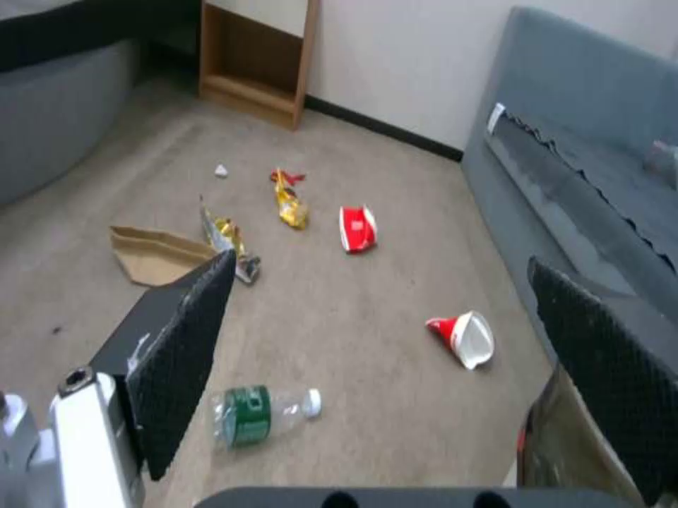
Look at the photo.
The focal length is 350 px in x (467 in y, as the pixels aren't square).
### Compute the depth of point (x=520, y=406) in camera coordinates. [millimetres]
706 mm.

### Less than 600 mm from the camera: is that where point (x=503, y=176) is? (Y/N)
N.

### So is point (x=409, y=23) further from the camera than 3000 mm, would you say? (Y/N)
N.

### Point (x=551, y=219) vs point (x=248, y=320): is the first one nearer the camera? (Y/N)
N.

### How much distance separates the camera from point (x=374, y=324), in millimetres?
748 mm.

